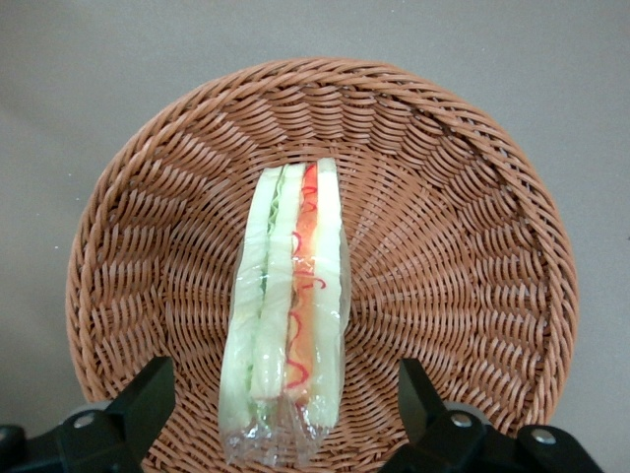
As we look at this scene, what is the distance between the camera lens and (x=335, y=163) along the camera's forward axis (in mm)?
247

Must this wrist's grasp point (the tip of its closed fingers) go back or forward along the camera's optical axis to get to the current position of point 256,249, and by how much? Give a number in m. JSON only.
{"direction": "forward", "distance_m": 0.026}

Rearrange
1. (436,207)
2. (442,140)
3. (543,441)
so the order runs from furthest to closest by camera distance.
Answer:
(436,207)
(442,140)
(543,441)

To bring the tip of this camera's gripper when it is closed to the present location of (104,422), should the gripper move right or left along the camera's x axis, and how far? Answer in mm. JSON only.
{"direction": "left", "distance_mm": 47}

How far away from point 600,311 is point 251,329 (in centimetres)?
25.8

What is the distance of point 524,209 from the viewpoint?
205 millimetres

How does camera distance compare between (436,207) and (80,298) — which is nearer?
(80,298)

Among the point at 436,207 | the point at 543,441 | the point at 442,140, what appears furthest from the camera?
the point at 436,207

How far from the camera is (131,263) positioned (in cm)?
24.1

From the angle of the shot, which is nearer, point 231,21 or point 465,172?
point 465,172

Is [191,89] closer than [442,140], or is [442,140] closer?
[442,140]

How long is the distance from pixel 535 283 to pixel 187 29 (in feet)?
0.896

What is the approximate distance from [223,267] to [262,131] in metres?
0.092

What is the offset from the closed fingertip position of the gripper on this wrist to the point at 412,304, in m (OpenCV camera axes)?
(0.076, -0.011, 0.092)

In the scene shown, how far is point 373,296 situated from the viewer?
0.255 m

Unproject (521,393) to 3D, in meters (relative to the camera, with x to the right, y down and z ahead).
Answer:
(0.121, 0.091, 0.226)

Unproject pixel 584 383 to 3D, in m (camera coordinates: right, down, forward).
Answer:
(0.196, 0.104, 0.279)

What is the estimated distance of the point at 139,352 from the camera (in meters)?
0.250

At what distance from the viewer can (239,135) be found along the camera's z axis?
23.1 cm

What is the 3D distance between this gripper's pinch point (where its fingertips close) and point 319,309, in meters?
0.026

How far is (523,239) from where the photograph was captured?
0.712ft

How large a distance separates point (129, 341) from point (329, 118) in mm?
190

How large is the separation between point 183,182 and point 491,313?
21.7cm

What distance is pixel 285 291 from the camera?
6.71 inches

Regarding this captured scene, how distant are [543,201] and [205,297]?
0.215 metres

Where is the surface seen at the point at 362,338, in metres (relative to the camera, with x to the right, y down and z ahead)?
(0.031, 0.066, 0.262)

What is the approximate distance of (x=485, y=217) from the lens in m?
0.232
